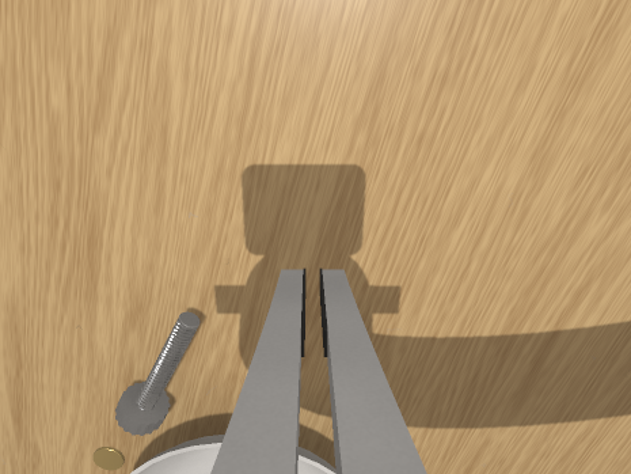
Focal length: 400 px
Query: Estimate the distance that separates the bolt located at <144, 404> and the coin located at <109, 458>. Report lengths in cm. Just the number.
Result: 8.2
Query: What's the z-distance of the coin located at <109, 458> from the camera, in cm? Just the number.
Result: 27.5
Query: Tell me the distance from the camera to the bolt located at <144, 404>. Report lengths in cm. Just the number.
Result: 23.1
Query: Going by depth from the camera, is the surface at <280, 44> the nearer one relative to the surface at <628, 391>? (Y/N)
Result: Y
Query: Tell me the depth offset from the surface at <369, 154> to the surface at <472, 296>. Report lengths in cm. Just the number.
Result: 3.3
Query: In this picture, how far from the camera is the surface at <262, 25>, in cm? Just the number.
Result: 16.6
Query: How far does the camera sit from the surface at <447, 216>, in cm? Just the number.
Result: 20.2
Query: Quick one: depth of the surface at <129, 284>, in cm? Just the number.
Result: 22.0
